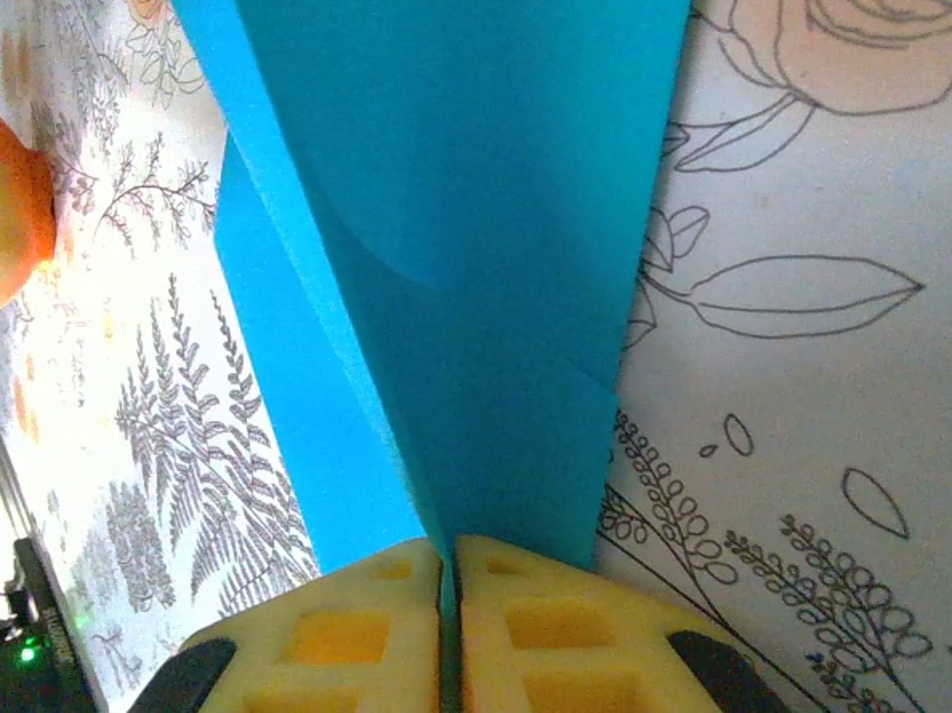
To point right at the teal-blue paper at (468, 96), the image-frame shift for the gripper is up.
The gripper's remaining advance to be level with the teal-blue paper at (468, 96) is five millimetres.
